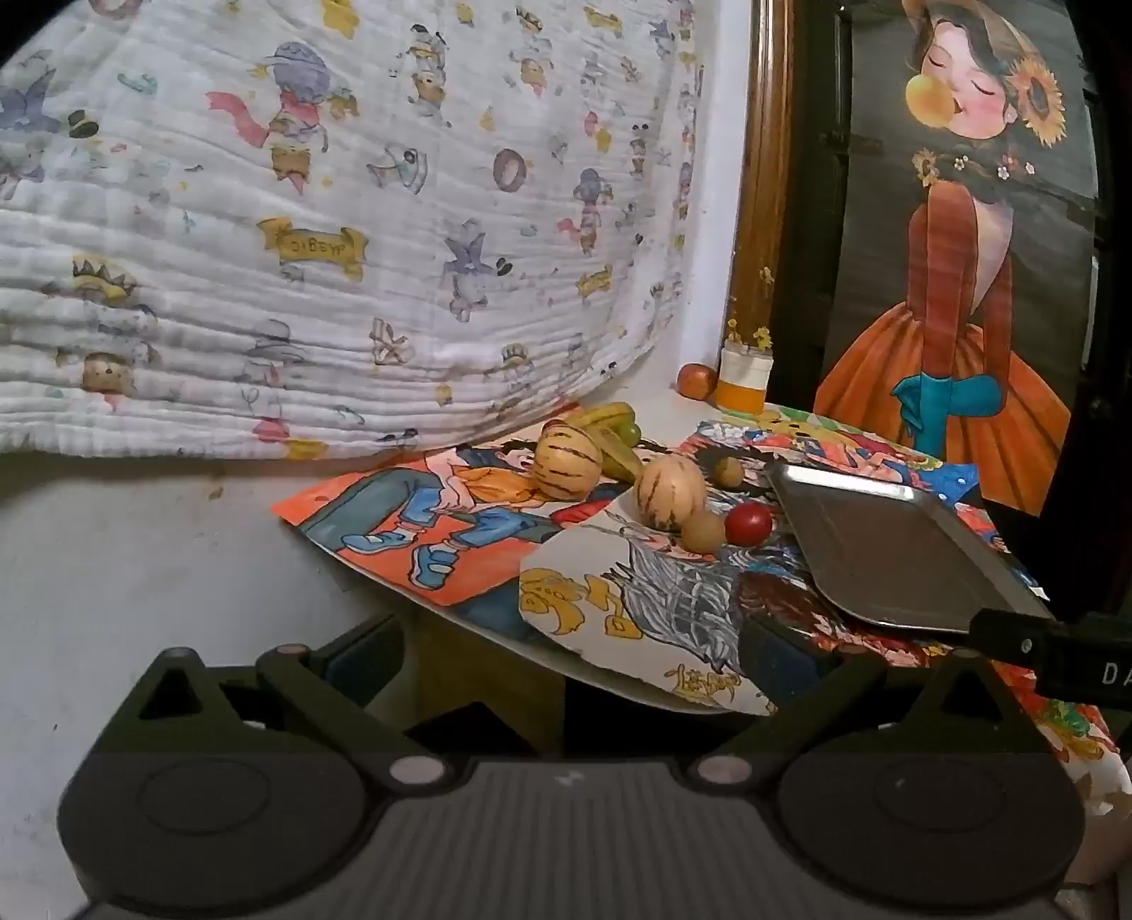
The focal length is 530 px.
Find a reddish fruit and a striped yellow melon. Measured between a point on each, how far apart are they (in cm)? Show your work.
Reddish fruit: at (748, 522), depth ≈ 33.3 cm
Striped yellow melon: at (670, 487), depth ≈ 33.5 cm
Offset in the image plane ≈ 5.8 cm
Depth offset = 33.5 - 33.3 = 0.2 cm
Straight-line distance = sqrt(offset in the image plane^2 + depth offset^2) = sqrt(5.8^2 + 0.2^2) = 5.8 cm
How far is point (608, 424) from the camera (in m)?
0.522
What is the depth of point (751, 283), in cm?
80.2
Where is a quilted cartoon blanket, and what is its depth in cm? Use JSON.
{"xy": [284, 228], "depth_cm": 22.0}
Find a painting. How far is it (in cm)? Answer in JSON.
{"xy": [976, 260], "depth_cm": 74.4}
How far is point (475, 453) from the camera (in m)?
0.428
